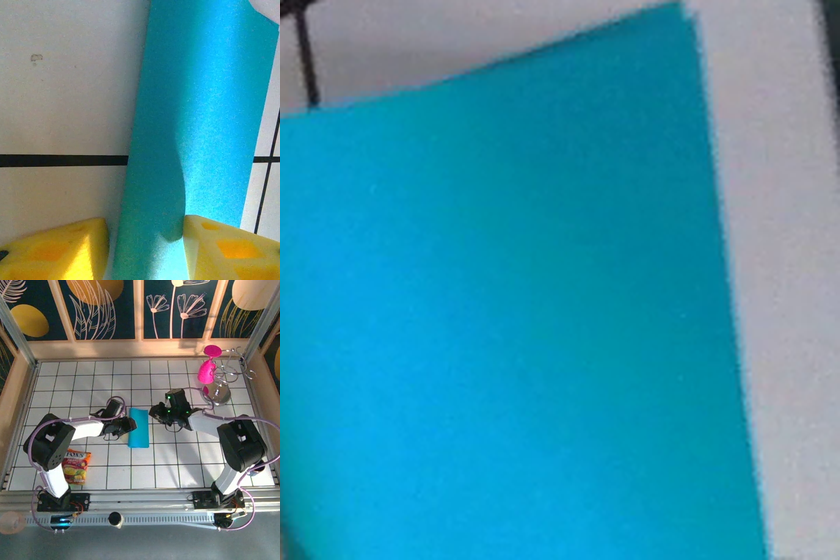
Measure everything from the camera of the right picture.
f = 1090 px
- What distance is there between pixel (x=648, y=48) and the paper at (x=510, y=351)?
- Roughly 0.050m
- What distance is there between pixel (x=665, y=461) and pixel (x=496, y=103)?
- Roughly 0.059m
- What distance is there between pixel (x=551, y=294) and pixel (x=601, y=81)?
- Roughly 0.032m
